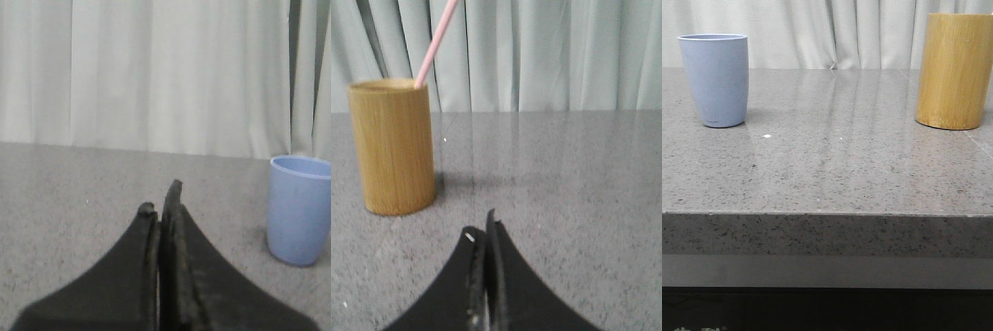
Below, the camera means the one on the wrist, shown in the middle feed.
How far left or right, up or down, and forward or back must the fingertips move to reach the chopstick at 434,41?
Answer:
1.8 in to the left, 2.4 in up, 9.5 in forward.
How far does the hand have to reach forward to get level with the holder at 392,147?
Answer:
~8.5 in.
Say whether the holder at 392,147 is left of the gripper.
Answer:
Yes.
